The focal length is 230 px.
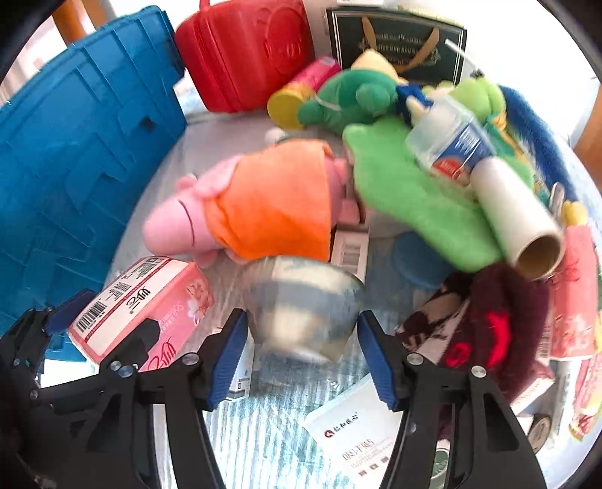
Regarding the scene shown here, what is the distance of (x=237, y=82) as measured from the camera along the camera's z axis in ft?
0.889

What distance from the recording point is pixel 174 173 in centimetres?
31.3

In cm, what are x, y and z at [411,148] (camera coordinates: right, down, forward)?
(8.0, -7.7, 14.0)

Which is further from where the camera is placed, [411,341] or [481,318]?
[411,341]

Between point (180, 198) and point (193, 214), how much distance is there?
2.1cm

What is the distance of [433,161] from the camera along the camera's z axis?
0.424ft

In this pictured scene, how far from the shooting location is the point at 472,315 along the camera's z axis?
101mm

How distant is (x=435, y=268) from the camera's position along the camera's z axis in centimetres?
18.4

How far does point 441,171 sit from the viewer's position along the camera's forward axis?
0.445ft

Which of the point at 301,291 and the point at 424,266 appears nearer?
the point at 301,291

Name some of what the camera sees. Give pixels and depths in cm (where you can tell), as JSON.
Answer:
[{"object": "dark red furry toy", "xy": [485, 327], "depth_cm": 8.8}, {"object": "blurred metal bowl", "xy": [301, 305], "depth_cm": 9.4}, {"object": "glue bottle", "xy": [448, 147], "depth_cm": 11.8}, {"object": "cardboard roll", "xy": [519, 222]}]

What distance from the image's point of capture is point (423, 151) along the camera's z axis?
132 mm

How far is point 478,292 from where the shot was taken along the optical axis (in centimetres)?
10.1

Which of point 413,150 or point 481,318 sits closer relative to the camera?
point 481,318

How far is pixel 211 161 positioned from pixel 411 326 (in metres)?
0.330

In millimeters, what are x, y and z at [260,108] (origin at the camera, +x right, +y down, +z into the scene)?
(-69, -245, 326)

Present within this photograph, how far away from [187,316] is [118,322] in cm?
5.8

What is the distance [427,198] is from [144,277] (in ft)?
0.697
